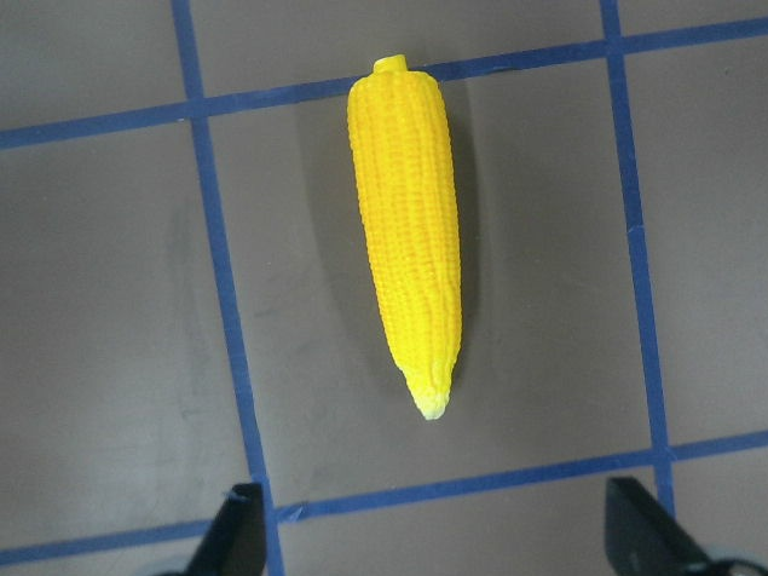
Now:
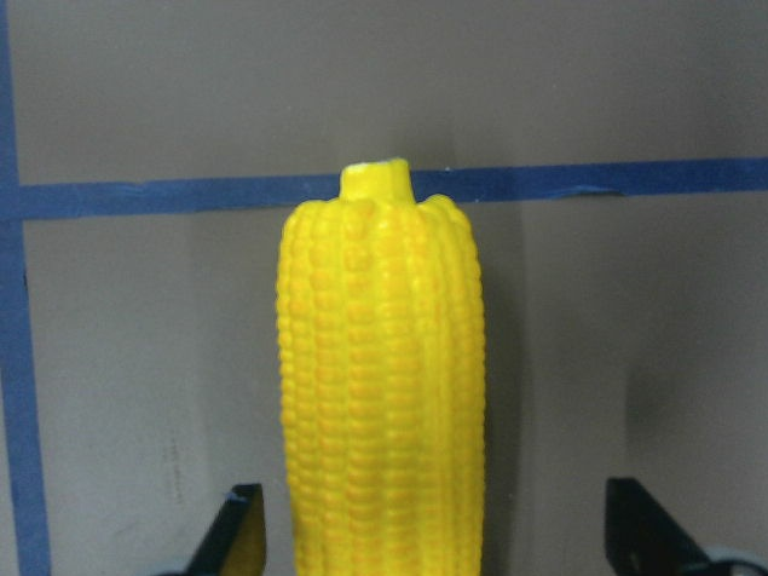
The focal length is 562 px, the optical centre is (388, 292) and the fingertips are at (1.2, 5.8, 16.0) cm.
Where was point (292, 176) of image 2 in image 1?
[345, 77]
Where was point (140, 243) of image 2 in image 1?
[270, 123]
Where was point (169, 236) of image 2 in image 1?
[285, 118]
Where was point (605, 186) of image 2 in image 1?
[509, 65]
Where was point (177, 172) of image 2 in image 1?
[286, 81]
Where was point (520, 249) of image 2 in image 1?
[468, 105]
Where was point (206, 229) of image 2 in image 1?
[303, 112]
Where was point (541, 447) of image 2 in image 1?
[489, 211]
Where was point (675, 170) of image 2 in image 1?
[544, 52]
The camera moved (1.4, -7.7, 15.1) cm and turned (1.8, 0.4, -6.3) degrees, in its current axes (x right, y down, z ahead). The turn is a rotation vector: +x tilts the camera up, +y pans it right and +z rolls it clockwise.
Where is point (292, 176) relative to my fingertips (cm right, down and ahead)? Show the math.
Match in image 1: (345, 77)
Lens distortion: small
Corrected for the turn = (345, 77) rotated by (-1.8, -0.4, 6.3) degrees = (364, 93)
Shift in y = 93 − 176 = -83 px
Pixels from centre = 93 − 292 = -199 px
Depth = (focal length × move down − pixels from centre × move ahead) ÷ shift = (562 × (-7.7) − (-199) × 15.1) ÷ (-83) = (-4327.4 − (-3004.9)) ÷ (-83) = -1322.5 ÷ (-83) = 15.9 cm
Right of the camera = (x − centre x) × depth ÷ focal length = (292 − 388) × 15.9 ÷ 562 = -2.7 cm
Down from the camera = (y − centre y) × depth ÷ focal length = (176 − 292) × 15.9 ÷ 562 = -3.3 cm
Offset = (right, down, depth) − fingertips = (-2.7, -3.3, 15.9) − (1.2, 5.8, 16.0) = (-3.9, -9.1, -0.1) cm
Is that point where the fingertips would close? no
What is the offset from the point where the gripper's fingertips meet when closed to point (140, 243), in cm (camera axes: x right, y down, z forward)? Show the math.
Match in image 1: (270, 123)
Lens distortion: small
Corrected for the turn = (270, 123) rotated by (-1.8, -0.4, 6.3) degrees = (285, 130)
Shift in x = 285 − 140 = 145 px
Pixels from centre = 285 − 388 = -103 px
Depth = (focal length × move right − pixels from centre × move ahead) ÷ shift = (562 × 1.4 − (-103) × 15.1) ÷ 145 = (786.8 − (-1555.3)) ÷ 145 = 2342.1 ÷ 145 = 16.2 cm
Right of the camera = (x − centre x) × depth ÷ focal length = (140 − 388) × 16.2 ÷ 562 = -7.1 cm
Down from the camera = (y − centre y) × depth ÷ focal length = (243 − 292) × 16.2 ÷ 562 = -1.4 cm
Offset = (right, down, depth) − fingertips = (-7.1, -1.4, 16.2) − (1.2, 5.8, 16.0) = (-8.3, -7.2, 0.2) cm
Is that point where the fingertips would close? no
